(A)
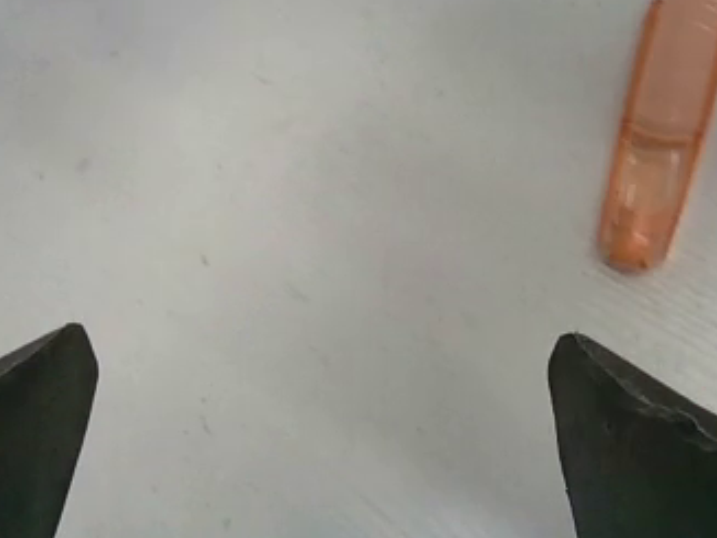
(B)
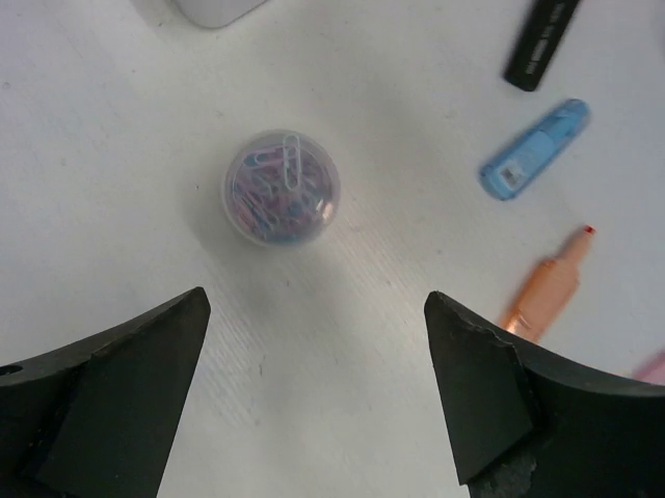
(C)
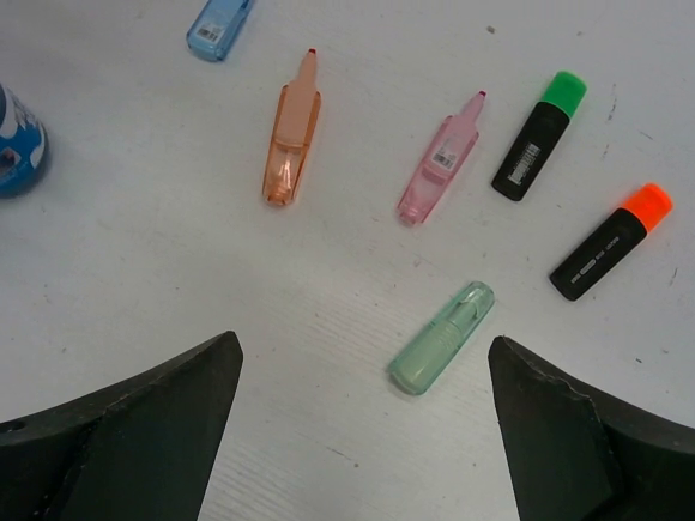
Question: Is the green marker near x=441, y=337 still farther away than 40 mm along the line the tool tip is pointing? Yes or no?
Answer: yes

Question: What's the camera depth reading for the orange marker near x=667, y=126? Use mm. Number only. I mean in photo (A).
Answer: 253

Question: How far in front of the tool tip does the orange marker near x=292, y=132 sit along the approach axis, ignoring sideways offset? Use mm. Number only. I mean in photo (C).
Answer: 194

